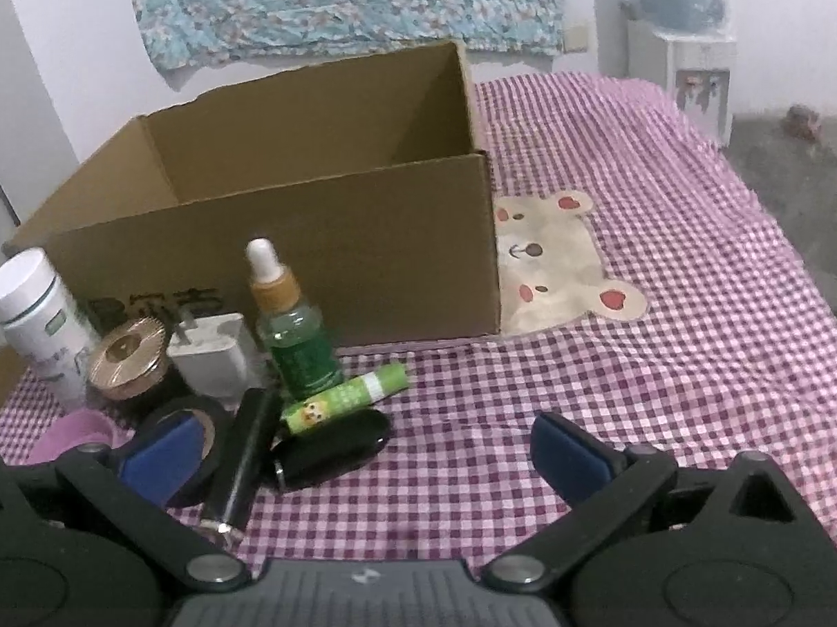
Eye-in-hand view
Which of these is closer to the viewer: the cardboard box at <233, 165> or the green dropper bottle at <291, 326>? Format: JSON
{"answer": "green dropper bottle"}
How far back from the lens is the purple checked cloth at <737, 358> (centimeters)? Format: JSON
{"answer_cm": 26.2}
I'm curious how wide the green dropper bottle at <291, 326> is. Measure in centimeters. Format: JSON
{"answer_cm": 3.1}
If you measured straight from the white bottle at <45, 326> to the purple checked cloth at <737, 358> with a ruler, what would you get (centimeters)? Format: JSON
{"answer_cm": 43.7}
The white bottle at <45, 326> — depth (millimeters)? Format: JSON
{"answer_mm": 285}
